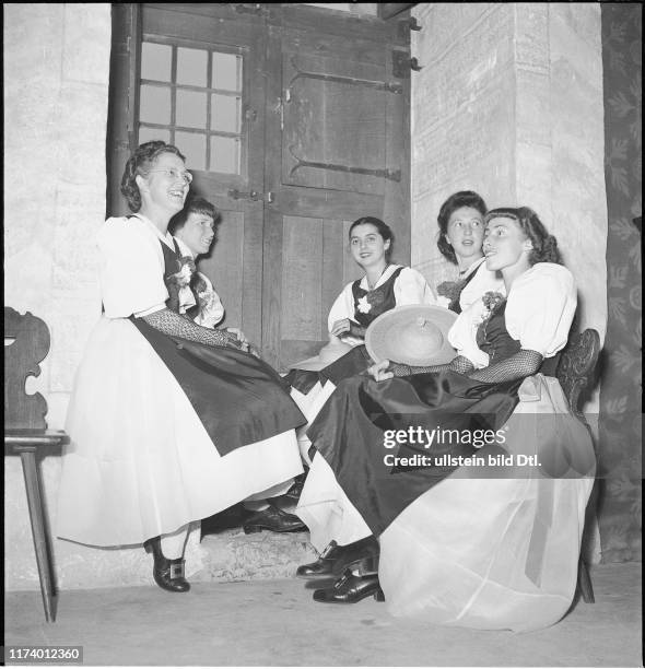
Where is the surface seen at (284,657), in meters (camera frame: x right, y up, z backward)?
(-0.13, -1.09, -2.56)

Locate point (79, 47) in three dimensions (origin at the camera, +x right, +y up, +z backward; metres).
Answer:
(-1.18, 1.40, -3.70)

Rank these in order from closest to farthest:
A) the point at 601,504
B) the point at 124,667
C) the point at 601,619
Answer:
the point at 124,667
the point at 601,619
the point at 601,504

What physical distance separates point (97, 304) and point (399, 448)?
1599 millimetres

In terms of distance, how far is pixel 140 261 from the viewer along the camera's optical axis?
11.2ft

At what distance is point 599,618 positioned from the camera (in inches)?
121

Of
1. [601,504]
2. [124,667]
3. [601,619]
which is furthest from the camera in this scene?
[601,504]

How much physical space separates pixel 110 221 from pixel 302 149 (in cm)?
177

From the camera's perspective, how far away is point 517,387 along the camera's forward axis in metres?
3.14

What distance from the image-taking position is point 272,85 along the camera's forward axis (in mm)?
4840

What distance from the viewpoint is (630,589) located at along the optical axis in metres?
3.62

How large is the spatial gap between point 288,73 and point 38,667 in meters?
3.75

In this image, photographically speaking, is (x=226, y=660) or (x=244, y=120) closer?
(x=226, y=660)

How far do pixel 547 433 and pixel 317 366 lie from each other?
136 cm

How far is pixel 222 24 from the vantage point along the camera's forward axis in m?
4.74

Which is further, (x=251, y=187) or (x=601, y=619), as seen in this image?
(x=251, y=187)

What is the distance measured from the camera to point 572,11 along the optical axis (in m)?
4.38

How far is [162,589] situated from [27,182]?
2000 mm

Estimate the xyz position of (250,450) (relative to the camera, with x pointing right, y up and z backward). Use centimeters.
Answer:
(-32, -52, -336)

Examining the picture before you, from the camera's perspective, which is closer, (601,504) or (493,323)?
(493,323)

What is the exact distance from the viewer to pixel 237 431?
3.32m

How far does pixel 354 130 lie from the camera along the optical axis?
504 centimetres

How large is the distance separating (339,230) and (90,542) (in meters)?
2.53
